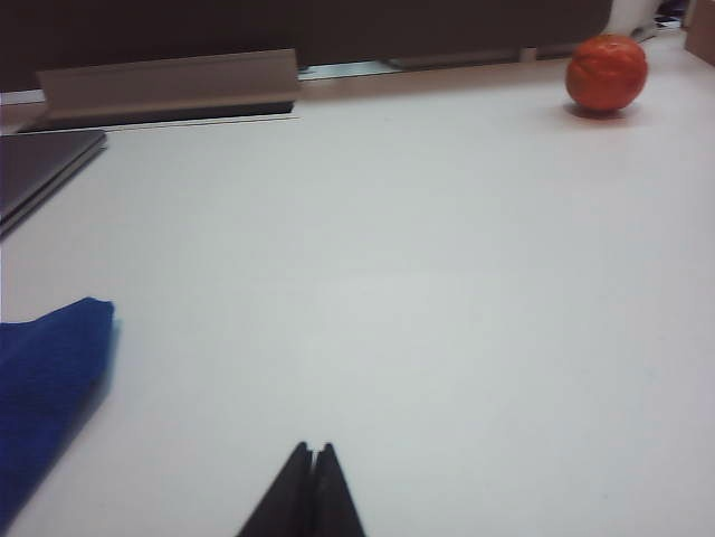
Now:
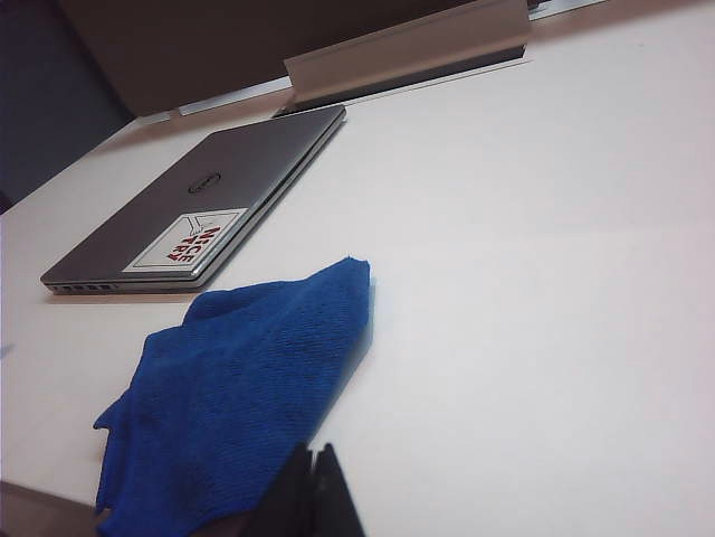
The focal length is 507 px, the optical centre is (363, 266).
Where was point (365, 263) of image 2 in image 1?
[108, 304]
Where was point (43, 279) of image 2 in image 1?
out of view
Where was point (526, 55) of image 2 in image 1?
[294, 111]
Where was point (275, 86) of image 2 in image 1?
[25, 98]
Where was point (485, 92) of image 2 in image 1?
[254, 139]
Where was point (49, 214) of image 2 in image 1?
out of view
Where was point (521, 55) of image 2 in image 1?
[289, 110]
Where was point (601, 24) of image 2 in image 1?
[357, 95]
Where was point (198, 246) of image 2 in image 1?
out of view
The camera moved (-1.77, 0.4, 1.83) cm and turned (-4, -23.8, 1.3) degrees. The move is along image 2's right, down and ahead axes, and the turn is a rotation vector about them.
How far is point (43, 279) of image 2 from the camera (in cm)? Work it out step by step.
Same point in image 1: out of view, so can't triangulate
Depth by eye ~ 52.9 cm
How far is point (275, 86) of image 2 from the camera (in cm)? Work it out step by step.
Same point in image 1: (25, 98)
Lens distortion: small
With the camera's turn undone = (25, 98) rotated by (4, 23.8, -1.3) degrees = (267, 92)
Parallax in x = 267 - 275 = -8 px, too small to triangulate
Depth by eye ~ 90.7 cm
